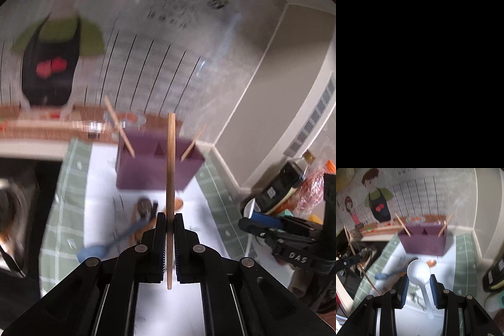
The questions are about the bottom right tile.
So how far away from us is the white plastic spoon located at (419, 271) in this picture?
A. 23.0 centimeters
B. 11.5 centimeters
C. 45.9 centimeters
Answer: B
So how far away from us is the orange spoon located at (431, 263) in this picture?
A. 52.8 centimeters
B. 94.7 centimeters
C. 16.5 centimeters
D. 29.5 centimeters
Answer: D
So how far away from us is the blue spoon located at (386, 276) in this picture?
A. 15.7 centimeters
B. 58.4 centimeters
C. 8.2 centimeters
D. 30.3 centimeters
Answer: D
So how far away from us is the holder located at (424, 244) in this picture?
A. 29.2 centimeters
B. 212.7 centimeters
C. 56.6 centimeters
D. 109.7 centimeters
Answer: A
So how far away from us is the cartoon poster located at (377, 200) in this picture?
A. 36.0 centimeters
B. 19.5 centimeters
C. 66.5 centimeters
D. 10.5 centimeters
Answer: A
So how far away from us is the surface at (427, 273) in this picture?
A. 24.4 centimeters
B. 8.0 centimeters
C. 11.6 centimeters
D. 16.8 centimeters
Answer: C
